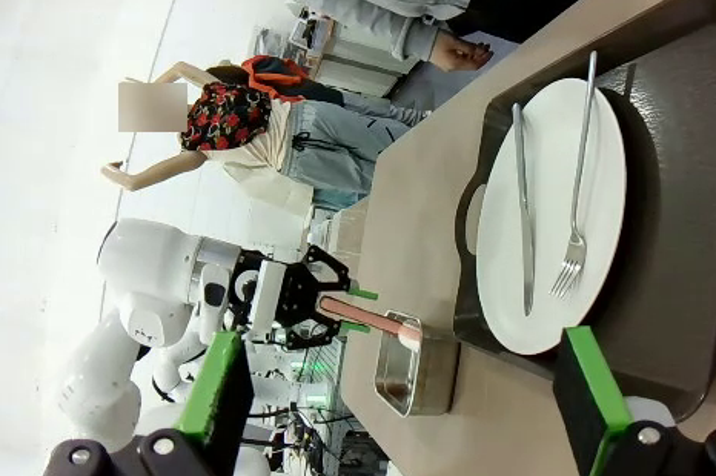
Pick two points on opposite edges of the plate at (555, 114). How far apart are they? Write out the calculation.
Real size ≈ 25.3 cm
Opposite edges: (530, 353), (572, 79)
Apparent size = √((572 − 530)² + (353 − 79)²) = 277 px
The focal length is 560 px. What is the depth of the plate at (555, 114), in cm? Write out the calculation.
Distance = focal length × real size / apparent size = 560 × 25.3 / 277 = 51.1 cm
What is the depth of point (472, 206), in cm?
65.9
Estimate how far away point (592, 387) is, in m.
0.12
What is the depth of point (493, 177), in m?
0.62
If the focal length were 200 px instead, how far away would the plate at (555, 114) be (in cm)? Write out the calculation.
Distance = focal length × real size / apparent size = 200 × 25.3 / 277 = 18.3 cm
